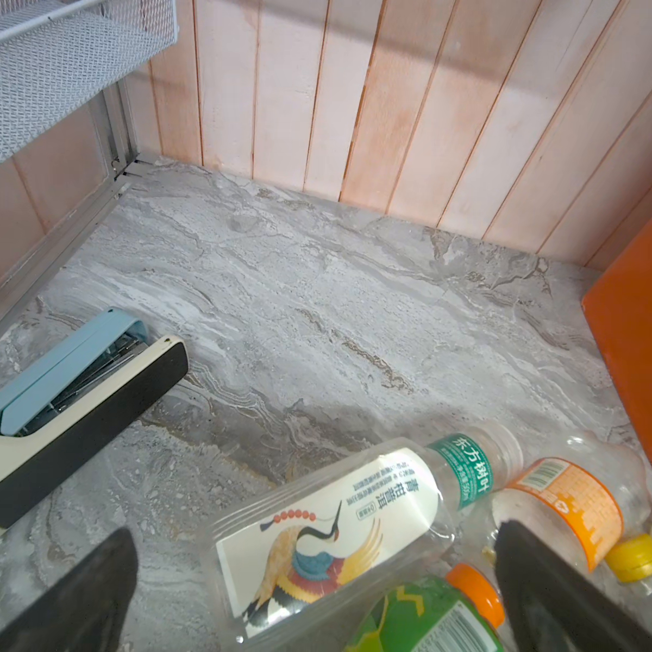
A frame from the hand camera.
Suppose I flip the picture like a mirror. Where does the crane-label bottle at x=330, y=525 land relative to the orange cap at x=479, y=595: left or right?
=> right
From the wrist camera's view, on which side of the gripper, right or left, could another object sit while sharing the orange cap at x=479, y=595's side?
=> right
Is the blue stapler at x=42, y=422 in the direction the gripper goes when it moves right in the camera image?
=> no
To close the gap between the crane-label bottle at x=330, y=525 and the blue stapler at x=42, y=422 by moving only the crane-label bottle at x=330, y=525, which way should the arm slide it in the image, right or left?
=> left
